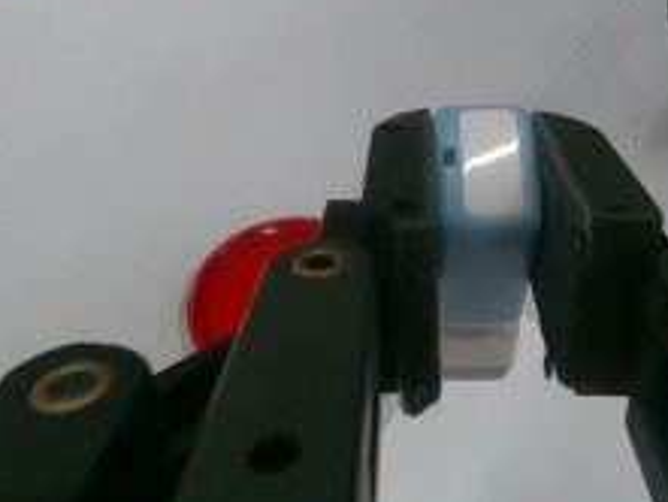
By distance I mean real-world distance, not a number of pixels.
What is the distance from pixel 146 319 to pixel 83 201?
67mm

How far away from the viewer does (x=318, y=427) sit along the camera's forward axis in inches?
2.25

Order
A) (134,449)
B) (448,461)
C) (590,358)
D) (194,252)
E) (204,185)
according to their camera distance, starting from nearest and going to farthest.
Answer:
(134,449), (590,358), (448,461), (194,252), (204,185)

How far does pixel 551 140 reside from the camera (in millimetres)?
101

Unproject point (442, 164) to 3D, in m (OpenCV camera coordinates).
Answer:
(0.018, -0.014, 0.104)

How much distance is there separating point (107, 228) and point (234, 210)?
49mm

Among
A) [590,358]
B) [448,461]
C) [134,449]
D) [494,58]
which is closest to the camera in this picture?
[134,449]

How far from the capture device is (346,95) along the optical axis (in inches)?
13.09

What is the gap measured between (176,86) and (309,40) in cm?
7.7

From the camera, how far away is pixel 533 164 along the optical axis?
10.2cm

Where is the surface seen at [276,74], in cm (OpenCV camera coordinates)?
(-2.8, -9.1, 34.3)

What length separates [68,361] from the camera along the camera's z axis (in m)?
0.069

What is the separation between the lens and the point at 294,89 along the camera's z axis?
1.099ft

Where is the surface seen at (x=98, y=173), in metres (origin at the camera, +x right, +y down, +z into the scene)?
(-0.098, -0.033, 0.296)

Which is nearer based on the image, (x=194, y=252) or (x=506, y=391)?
(x=506, y=391)

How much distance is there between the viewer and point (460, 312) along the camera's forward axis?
0.365 ft

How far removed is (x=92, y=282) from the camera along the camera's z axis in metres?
0.261

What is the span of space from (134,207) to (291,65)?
117 mm

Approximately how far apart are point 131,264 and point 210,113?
0.092 metres

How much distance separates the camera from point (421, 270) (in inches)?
3.34

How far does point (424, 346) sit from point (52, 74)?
0.306m

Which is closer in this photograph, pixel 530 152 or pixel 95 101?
pixel 530 152

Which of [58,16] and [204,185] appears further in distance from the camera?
[58,16]
